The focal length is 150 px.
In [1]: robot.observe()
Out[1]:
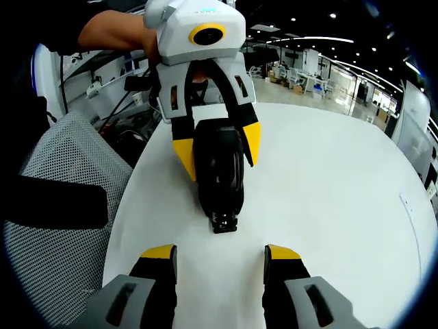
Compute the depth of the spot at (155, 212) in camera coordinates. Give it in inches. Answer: ~6.2 in
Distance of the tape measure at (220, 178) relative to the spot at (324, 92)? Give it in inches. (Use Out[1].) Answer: ~204.8 in
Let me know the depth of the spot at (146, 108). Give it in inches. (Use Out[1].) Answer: ~37.4 in
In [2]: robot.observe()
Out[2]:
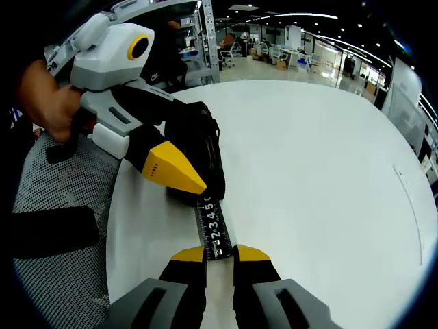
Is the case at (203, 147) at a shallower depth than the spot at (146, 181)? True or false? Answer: true
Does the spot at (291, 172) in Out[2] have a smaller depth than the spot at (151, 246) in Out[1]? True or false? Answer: false
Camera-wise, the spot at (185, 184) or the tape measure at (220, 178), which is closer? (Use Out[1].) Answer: the tape measure at (220, 178)
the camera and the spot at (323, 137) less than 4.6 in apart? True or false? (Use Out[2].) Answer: false
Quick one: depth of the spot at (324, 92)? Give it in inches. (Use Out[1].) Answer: ~125.9 in
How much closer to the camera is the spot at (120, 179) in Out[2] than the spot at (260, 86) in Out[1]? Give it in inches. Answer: 129.3 in
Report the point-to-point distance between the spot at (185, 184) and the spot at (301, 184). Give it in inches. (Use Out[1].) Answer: ~6.1 in
